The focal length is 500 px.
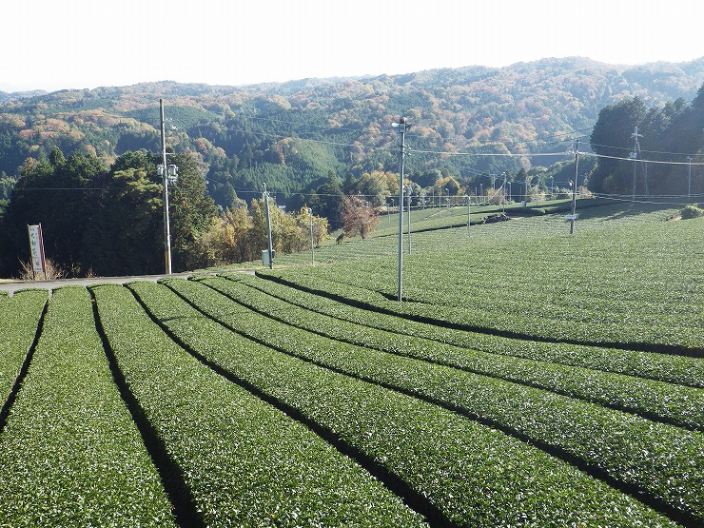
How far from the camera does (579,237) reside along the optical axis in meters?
54.8

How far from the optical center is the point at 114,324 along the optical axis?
2739cm

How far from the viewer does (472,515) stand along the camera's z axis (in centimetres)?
1022

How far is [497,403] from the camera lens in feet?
50.8

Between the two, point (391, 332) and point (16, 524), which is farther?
point (391, 332)

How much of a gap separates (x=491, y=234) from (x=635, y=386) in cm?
6214

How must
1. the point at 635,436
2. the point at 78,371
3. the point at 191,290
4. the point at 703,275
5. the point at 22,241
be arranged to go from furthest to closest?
the point at 22,241, the point at 191,290, the point at 703,275, the point at 78,371, the point at 635,436

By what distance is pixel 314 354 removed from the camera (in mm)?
21828

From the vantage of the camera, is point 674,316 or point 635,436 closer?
point 635,436

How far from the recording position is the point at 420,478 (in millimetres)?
11547

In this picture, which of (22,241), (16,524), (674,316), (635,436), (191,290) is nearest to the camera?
(16,524)

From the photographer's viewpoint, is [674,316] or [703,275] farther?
[703,275]

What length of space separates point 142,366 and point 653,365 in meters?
19.6

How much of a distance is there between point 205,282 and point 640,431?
119ft

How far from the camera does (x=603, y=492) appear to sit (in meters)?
10.9

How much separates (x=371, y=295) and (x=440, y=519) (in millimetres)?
24515

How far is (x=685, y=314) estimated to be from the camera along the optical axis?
25047 mm

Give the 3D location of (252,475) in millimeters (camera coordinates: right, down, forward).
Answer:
(-2345, 4982, 11719)

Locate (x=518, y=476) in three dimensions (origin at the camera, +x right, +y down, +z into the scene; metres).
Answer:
(3.82, 4.86, 11.38)

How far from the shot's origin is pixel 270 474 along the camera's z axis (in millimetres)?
11773

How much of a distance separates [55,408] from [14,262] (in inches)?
2882

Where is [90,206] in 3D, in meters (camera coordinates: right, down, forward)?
(-40.35, -8.82, 76.75)

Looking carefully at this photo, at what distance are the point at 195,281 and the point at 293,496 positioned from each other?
116ft
